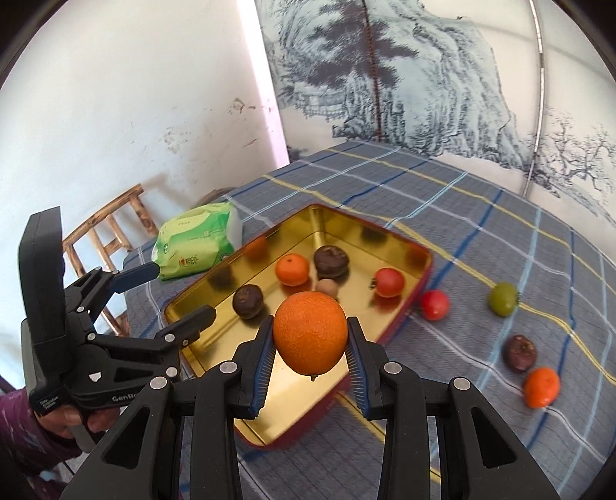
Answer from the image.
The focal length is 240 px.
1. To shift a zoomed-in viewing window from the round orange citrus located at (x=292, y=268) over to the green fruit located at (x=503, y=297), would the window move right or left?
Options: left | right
right
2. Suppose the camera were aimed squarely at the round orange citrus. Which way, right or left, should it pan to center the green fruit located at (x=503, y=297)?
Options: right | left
right
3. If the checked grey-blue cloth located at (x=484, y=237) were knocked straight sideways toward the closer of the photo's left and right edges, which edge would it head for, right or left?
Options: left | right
right
